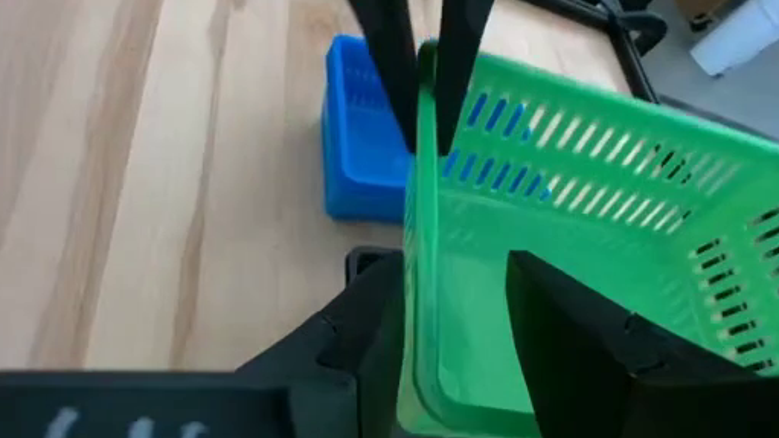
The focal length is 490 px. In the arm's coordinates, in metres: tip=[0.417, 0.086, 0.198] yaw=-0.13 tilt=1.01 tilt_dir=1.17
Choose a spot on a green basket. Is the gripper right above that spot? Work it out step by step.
Green basket: at (671, 208)
Going straight down, the gripper lands at: (275, 413)
Offset right in the image ≈ 0.134 m
Offset up in the image ≈ 0.068 m
Image right, in the arm's axes = (cos(yaw), sin(yaw)) = (cos(-0.13), sin(-0.13)) = (0.992, -0.130)
Image up, in the arm's axes = (-sin(yaw), cos(yaw)) = (0.130, 0.992)
Move = offset right * image right + offset up * image up = 0.134 * (0.992, -0.130) + 0.068 * (0.130, 0.992) = (0.142, 0.050) m
New position = tip + move = (0.417, 0.086) + (0.142, 0.050) = (0.559, 0.136) m
Distance to move = sqrt(0.142^2 + 0.050^2) = 0.151 m
Lined up (within 0.02 m)? 0.151 >= 0.02, so no
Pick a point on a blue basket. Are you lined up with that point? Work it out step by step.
Blue basket: at (366, 154)
Going straight down, the gripper lands at: (275, 413)
Offset right in the image ≈ 0.040 m
Offset up in the image ≈ 0.178 m
Image right, in the arm's axes = (cos(yaw), sin(yaw)) = (cos(-0.13), sin(-0.13)) = (0.992, -0.130)
Image up, in the arm's axes = (-sin(yaw), cos(yaw)) = (0.130, 0.992)
Move = offset right * image right + offset up * image up = 0.040 * (0.992, -0.130) + 0.178 * (0.130, 0.992) = (0.063, 0.171) m
New position = tip + move = (0.417, 0.086) + (0.063, 0.171) = (0.480, 0.257) m
Distance to move = sqrt(0.063^2 + 0.171^2) = 0.182 m
Lined up (within 0.02 m)? 0.182 >= 0.02, so no
